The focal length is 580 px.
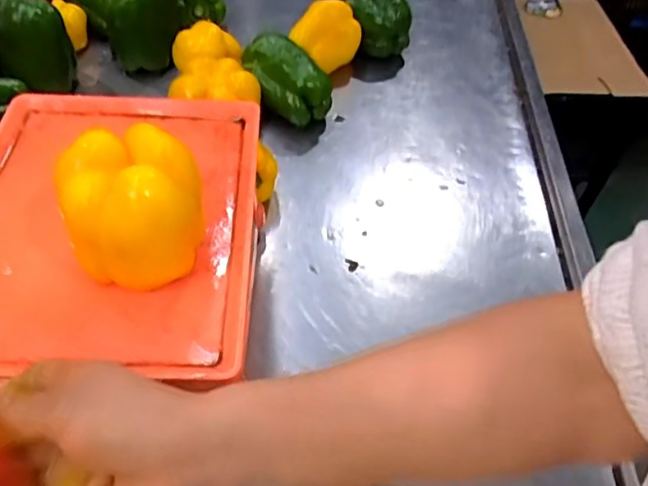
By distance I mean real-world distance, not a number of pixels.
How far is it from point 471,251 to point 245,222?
0.274 m

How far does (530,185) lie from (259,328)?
0.366 meters

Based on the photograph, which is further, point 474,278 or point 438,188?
point 438,188

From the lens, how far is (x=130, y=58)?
2.515 ft

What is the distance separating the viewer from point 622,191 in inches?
75.22

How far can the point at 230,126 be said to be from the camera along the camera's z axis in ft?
1.784

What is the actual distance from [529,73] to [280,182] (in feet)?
1.188

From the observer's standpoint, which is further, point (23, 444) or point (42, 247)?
point (42, 247)

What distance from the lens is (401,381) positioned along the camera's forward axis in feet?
0.975

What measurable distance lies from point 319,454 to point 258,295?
0.898ft

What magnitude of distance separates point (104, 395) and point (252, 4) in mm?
864

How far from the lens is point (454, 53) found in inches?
32.97

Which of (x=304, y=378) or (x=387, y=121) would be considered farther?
(x=387, y=121)

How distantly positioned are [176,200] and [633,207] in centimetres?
197.7

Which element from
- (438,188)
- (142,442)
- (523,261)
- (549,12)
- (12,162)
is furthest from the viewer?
(549,12)

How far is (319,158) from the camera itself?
698 millimetres

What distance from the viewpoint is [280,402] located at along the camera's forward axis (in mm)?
290

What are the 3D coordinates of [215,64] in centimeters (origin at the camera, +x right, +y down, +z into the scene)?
(-13.0, -21.4, 68.5)

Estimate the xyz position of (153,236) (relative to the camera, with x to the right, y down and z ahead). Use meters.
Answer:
(-0.112, -0.005, 0.371)

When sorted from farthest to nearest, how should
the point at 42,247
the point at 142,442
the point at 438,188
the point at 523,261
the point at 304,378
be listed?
1. the point at 438,188
2. the point at 523,261
3. the point at 42,247
4. the point at 304,378
5. the point at 142,442

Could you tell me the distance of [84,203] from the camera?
363mm

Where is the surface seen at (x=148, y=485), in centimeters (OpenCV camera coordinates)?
(-8.7, 12.0, 28.0)

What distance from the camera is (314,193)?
66.1 cm
